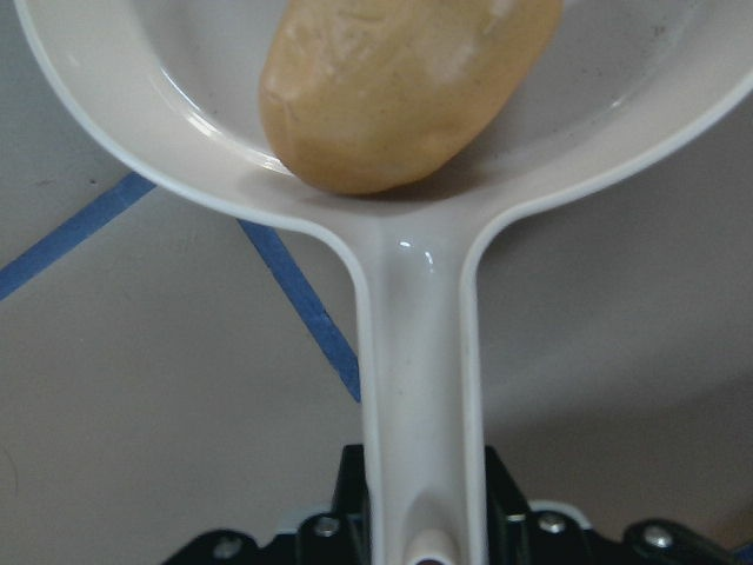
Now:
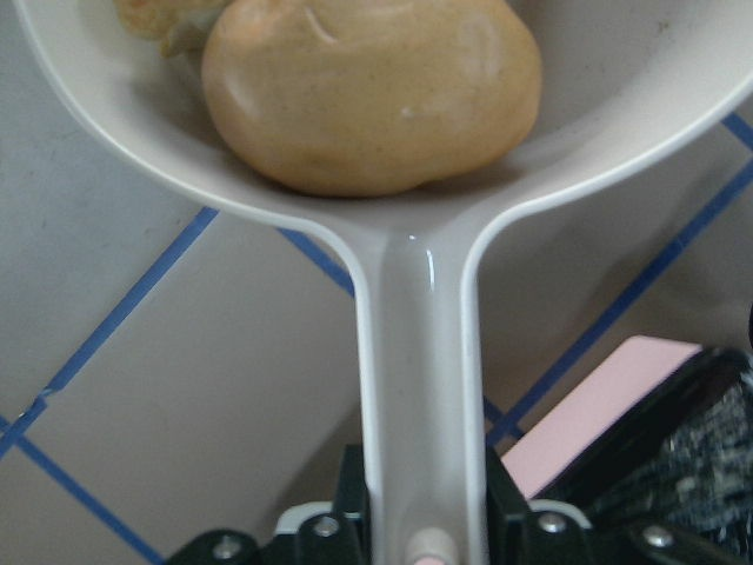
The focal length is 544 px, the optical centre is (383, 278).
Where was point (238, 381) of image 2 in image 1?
[77, 520]
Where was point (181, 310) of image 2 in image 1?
[14, 379]
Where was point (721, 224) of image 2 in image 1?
out of view
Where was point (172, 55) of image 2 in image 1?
out of view
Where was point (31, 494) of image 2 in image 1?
out of view
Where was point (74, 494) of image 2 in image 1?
out of view
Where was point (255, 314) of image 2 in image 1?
[130, 431]
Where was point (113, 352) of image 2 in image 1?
out of view
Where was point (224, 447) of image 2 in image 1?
out of view
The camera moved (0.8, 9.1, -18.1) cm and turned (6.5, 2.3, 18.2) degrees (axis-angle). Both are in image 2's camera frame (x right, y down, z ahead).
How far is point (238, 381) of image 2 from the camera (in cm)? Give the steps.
In image 1: (77, 520)
Lens distortion: small
Corrected for the turn = (77, 520) rotated by (-6.5, -2.3, -18.2) degrees = (135, 701)
Disparity in y = 701 - 381 = 320 px
Pixels from centre = 701 - 278 = 423 px
Depth = (focal length · move down - pixels from centre · move ahead) / disparity = (544 · 9.1 - 423 · (-18.1)) / 320 = (4950.4 - (-7656.3)) / 320 = 12606.7 / 320 = 39.4 cm
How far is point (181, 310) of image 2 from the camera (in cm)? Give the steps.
In image 1: (14, 379)
Lens distortion: small
Corrected for the turn = (14, 379) rotated by (-6.5, -2.3, -18.2) degrees = (30, 571)
Disparity in y = 571 - 310 = 261 px
Pixels from centre = 571 - 278 = 293 px
Depth = (focal length · move down - pixels from centre · move ahead) / disparity = (544 · 9.1 - 293 · (-18.1)) / 261 = (4950.4 - (-5303.3)) / 261 = 10253.7 / 261 = 39.3 cm
